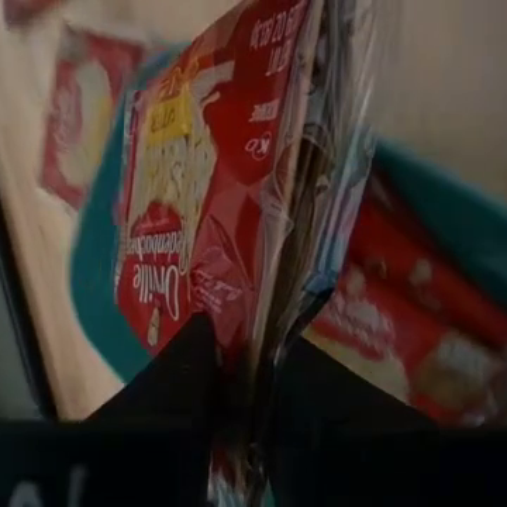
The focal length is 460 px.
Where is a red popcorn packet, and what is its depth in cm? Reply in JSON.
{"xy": [99, 58], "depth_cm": 39.0}
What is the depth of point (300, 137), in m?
0.086
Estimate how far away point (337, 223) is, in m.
0.085
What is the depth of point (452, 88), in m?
0.248
